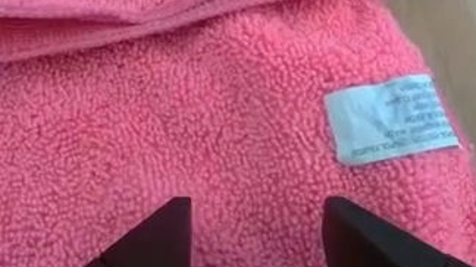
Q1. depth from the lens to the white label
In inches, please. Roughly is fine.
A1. ~5 inches

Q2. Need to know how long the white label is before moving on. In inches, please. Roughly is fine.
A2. ~1 inch

